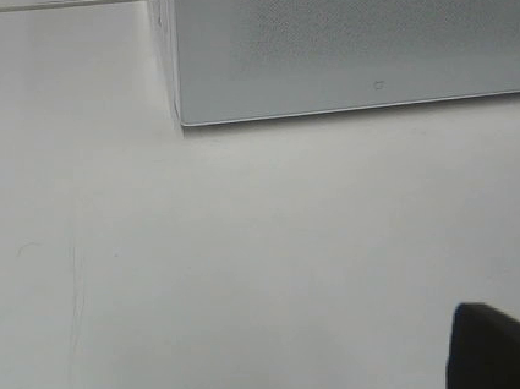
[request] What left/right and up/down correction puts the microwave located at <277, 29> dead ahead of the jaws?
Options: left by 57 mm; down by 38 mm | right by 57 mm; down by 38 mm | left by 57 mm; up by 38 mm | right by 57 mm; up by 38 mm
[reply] right by 57 mm; up by 38 mm
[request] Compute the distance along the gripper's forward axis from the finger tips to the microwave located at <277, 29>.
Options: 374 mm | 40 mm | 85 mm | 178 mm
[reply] 374 mm
